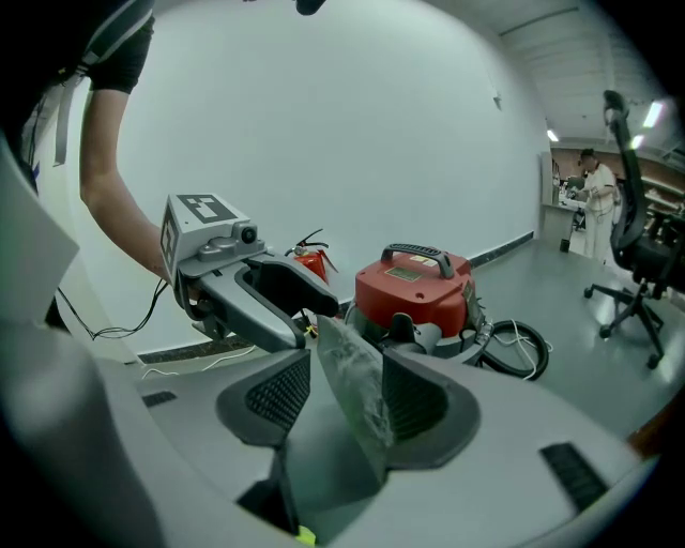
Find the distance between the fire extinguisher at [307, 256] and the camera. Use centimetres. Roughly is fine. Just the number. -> 56
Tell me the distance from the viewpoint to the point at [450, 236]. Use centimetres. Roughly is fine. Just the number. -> 82
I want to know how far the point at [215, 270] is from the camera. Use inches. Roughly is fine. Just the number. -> 5
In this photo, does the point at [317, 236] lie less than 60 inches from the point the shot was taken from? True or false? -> true
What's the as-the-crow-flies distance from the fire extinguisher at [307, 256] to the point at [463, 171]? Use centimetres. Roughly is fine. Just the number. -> 97
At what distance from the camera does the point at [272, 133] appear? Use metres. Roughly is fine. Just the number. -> 0.46
